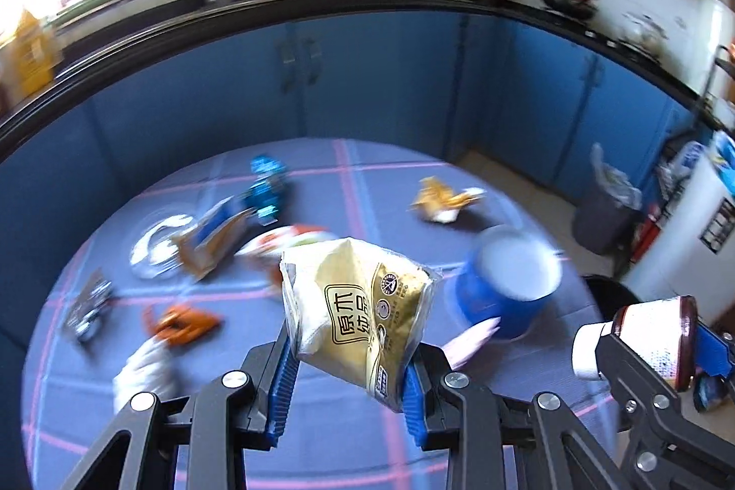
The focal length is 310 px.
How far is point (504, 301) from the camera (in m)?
0.190
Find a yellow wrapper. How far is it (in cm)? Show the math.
Position in the image: (356, 301)
Opposite edges: (329, 373), (367, 243)
Size in the image = √((367 - 329)² + (373 - 243)²) = 135 px
Real size ≈ 4.4 cm
Depth = focal length · real size / size in the image = 310 · 4.4 / 135 = 10.1 cm
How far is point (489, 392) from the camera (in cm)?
7.0
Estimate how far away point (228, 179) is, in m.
0.351
